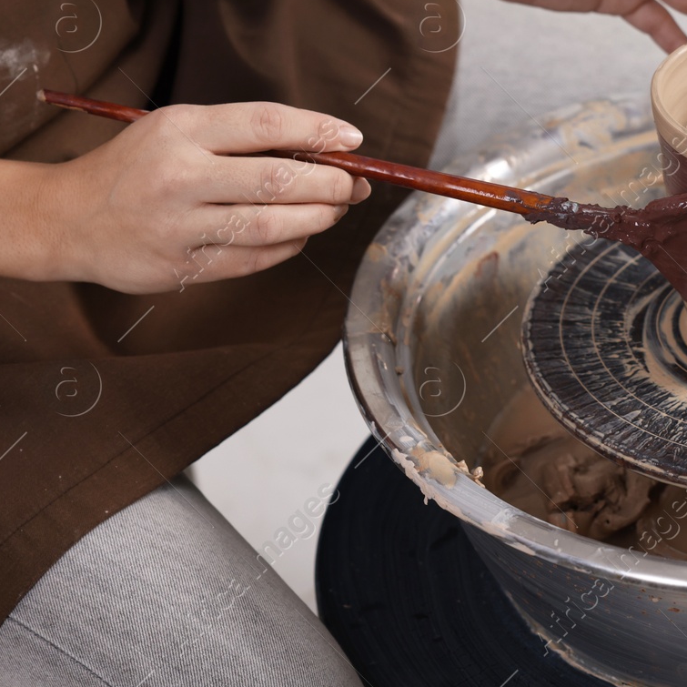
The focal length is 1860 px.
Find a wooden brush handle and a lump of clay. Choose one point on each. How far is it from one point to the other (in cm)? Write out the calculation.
Wooden brush handle: at (354, 165), depth ≈ 70.3 cm
Lump of clay: at (570, 486), depth ≈ 76.8 cm
Difference in the image plane ≈ 15.4 cm
Depth difference = 76.8 − 70.3 = 6.5 cm
Distance = √(difference in the image plane² + depth difference²) = √(15.4² + 6.5²) = 16.7 cm
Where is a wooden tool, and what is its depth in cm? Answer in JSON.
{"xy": [648, 230], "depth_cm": 71.4}
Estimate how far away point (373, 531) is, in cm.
78.7
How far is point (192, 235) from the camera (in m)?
0.694
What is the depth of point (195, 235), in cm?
69.3
